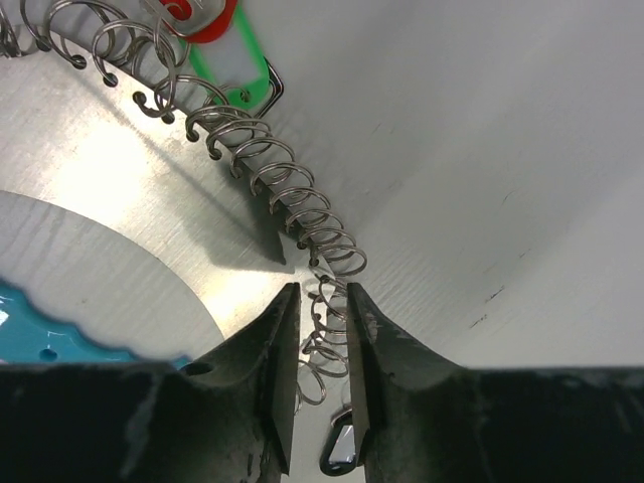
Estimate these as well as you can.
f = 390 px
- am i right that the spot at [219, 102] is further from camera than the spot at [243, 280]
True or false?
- False
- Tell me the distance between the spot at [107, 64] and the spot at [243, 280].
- Best guess: 3.5 inches.
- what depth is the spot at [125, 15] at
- It's 4.7 inches away.
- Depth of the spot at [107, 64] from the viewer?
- Around 4.9 inches.
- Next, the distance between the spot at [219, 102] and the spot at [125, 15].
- Looks like 1.4 inches.
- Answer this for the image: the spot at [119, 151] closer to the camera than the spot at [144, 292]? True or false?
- True
